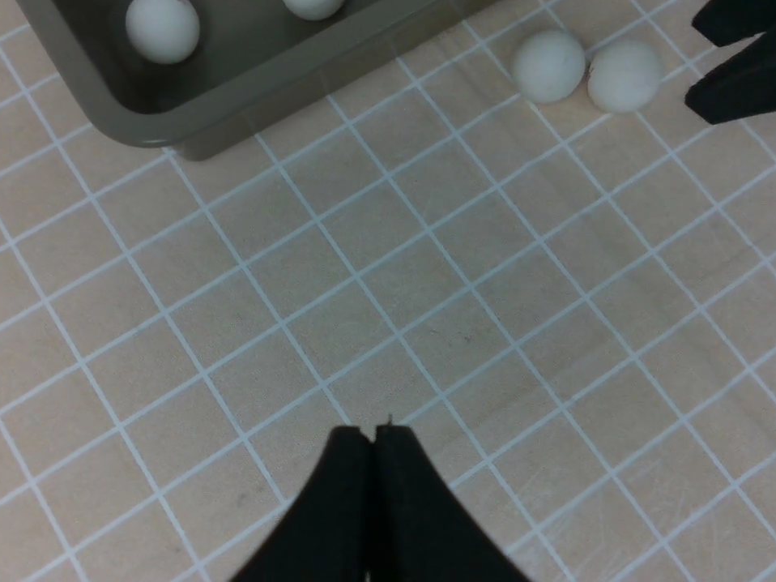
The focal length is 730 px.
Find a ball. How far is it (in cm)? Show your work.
Position in the image: (163, 27)
Opposite edges: (126, 31), (198, 31)
Apparent size = 198 - 126 = 72 px
Physical size ≈ 3.8 cm
Distance from the camera = focal length * physical size / apparent size = 730 * 3.8 / 72 = 38.5 cm
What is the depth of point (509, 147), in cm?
41.9
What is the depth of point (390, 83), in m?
0.429
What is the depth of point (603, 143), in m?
0.421
